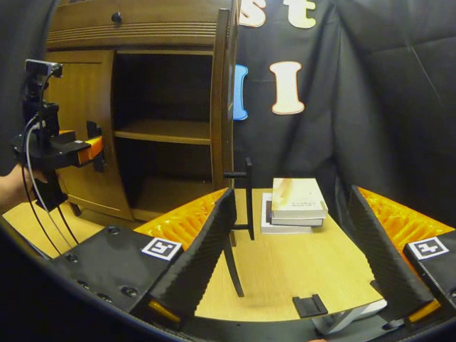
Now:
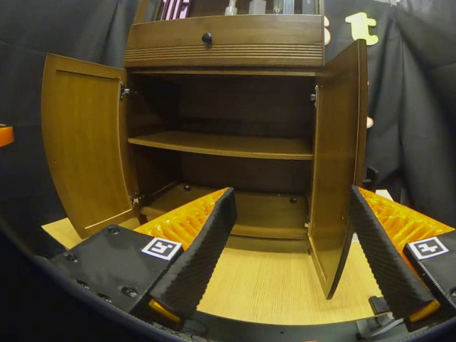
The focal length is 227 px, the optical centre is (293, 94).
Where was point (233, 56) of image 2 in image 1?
[139, 35]
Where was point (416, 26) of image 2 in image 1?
[355, 11]
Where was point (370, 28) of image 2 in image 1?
[308, 12]
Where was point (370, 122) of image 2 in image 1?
[302, 107]
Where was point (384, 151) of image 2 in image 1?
[317, 137]
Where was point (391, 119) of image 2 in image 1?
[325, 105]
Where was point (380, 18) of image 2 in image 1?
[320, 2]
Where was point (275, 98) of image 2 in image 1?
[195, 81]
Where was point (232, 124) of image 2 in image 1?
[153, 108]
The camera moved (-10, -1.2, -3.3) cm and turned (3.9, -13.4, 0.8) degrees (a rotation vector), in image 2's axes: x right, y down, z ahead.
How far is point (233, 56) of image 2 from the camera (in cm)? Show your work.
Same point in image 1: (139, 35)
Lens distortion: too large to triangulate
Depth by eye: about 52.9 cm
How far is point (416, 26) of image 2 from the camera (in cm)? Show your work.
Same point in image 1: (355, 11)
Lens distortion: too large to triangulate
Depth by eye: about 104.1 cm
